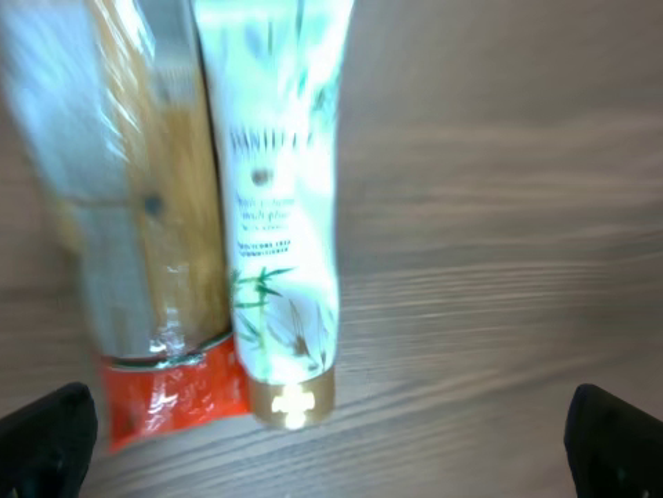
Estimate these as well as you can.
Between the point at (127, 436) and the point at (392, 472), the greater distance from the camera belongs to the point at (392, 472).
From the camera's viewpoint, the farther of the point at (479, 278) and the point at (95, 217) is the point at (479, 278).
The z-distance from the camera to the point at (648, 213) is 29.2cm.
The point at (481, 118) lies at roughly 25.4cm from the camera.
